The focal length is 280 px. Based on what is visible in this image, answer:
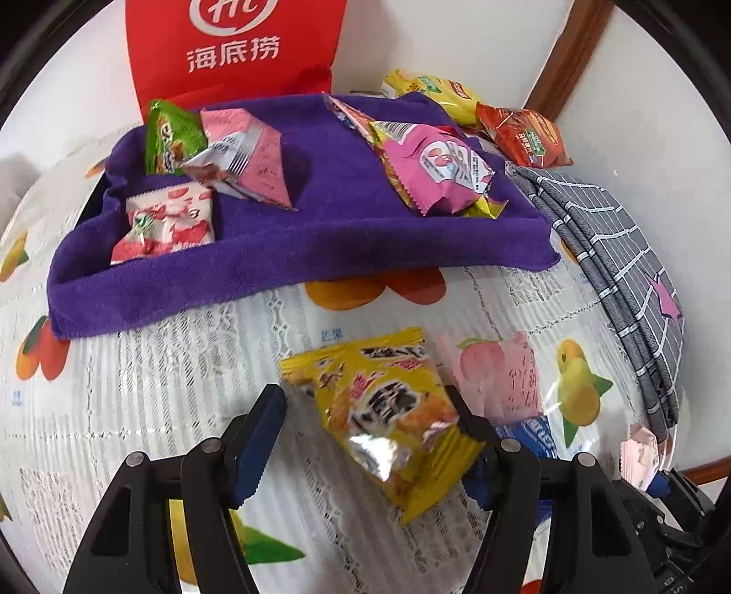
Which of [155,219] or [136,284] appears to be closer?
[136,284]

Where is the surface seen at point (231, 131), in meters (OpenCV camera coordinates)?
(-0.078, -0.113, 0.130)

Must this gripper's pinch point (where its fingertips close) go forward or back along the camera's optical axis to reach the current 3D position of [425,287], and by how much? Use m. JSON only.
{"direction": "forward", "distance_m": 0.033}

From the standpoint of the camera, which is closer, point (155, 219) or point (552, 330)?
point (155, 219)

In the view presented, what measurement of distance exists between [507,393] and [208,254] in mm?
154

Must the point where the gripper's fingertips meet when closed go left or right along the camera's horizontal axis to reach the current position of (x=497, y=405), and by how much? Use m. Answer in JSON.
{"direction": "right", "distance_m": 0.064}

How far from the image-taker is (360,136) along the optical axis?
0.768 feet

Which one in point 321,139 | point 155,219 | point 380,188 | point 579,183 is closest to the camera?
point 155,219

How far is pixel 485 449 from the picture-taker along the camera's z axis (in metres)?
0.071

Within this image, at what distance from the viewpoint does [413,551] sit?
3.68 inches

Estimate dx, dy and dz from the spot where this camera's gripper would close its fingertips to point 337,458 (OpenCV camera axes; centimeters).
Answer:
(-1.0, 2.6, -1.9)

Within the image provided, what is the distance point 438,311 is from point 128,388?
0.582ft

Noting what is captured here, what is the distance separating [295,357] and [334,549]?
9.0 centimetres

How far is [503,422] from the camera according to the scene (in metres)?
0.114

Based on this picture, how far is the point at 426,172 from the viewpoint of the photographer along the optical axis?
127mm

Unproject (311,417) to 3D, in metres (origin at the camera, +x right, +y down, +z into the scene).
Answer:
(-0.022, 0.045, 0.119)

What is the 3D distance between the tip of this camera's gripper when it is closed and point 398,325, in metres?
0.041

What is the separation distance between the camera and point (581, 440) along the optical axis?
5.13 inches

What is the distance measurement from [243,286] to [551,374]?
192 mm

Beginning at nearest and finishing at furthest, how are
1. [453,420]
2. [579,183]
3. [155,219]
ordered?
[453,420] → [155,219] → [579,183]

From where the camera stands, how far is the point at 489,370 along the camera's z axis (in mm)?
120

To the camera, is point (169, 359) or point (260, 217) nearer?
point (169, 359)

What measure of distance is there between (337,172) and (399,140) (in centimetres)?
7.1

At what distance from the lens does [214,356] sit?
124 mm

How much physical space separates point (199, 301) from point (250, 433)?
8.0 cm

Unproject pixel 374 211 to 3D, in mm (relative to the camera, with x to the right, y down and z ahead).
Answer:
(10, -73, 183)

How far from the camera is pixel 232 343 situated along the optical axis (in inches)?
5.06
